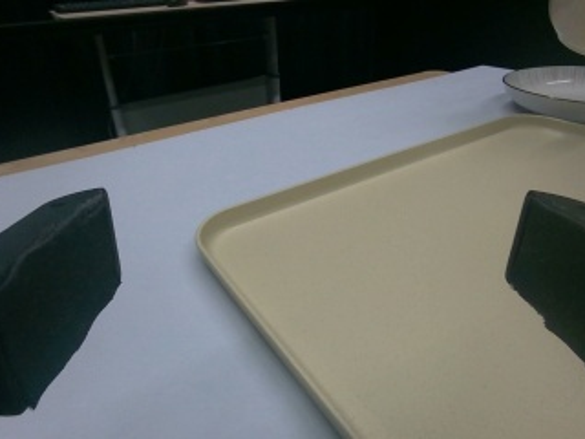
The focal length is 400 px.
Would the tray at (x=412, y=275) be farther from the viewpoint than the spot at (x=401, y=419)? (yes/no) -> yes
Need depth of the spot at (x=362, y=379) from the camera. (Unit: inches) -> about 6.5 inches
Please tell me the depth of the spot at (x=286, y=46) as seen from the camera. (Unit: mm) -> about 1753 millimetres
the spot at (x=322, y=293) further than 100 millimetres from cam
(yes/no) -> yes
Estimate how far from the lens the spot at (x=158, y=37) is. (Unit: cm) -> about 161.6 centimetres
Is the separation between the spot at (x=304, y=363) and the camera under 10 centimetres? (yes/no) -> no
